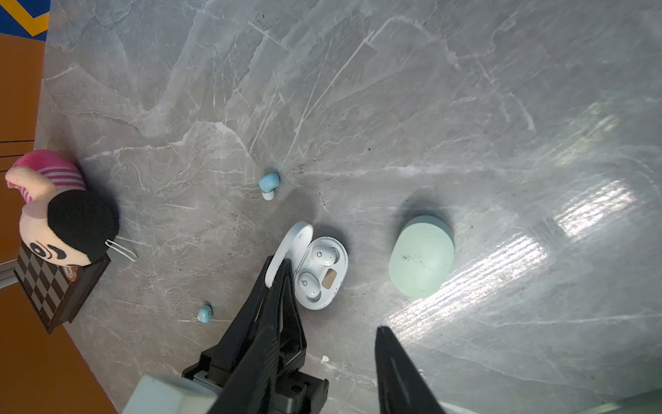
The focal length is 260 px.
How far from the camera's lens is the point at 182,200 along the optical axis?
0.332 metres

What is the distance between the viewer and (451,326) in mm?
227

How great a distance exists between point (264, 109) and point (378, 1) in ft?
0.421

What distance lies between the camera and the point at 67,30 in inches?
13.53

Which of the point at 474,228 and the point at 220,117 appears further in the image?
the point at 220,117

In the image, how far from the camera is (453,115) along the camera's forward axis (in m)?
0.183

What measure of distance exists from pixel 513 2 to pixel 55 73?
0.589 metres

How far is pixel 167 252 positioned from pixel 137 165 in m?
0.120

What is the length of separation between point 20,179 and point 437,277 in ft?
1.703

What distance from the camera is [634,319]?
17.5 centimetres

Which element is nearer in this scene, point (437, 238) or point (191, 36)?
point (437, 238)

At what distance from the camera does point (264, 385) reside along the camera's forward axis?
0.259 feet

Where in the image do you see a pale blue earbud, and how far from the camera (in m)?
(268, 182), 0.251 m

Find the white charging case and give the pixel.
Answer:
(335,284)

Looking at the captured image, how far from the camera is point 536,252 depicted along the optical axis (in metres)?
0.187

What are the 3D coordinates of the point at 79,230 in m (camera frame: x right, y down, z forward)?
(-0.336, 0.029, 0.346)

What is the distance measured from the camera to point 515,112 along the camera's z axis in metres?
0.169

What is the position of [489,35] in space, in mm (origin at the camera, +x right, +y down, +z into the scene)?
(101, -103, 163)

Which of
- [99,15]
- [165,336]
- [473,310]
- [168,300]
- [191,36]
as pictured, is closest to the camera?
[473,310]
